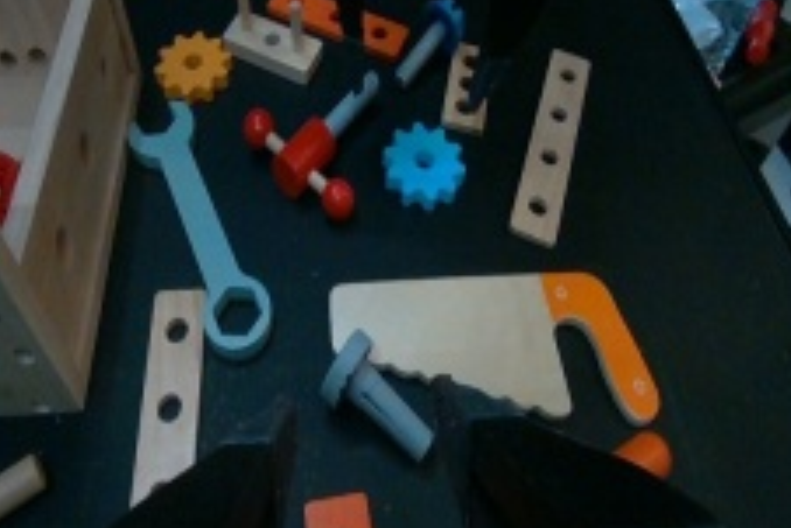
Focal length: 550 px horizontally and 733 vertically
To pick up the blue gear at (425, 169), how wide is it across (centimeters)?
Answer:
5.0 cm
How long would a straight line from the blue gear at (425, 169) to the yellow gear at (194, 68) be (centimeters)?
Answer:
18.1 cm
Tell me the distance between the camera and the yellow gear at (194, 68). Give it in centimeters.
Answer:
40.3 cm
